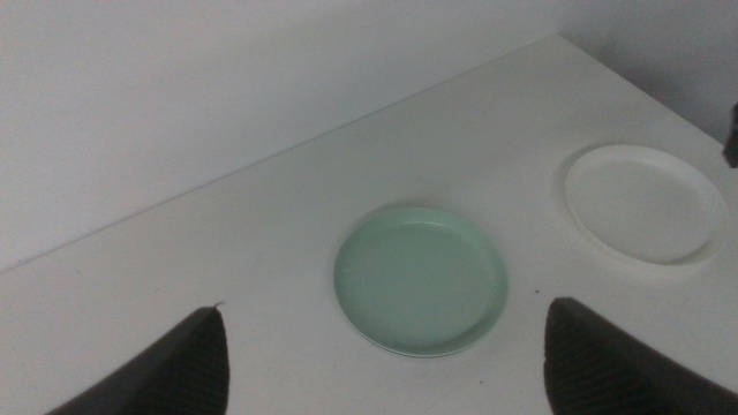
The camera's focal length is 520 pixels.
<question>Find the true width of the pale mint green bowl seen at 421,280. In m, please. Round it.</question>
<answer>0.18m</answer>
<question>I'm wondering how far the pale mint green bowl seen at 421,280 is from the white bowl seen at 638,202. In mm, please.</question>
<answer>284mm</answer>
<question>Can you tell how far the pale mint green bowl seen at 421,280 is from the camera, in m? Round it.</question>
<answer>0.58m</answer>
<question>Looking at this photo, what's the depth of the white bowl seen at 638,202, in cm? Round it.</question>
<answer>63cm</answer>
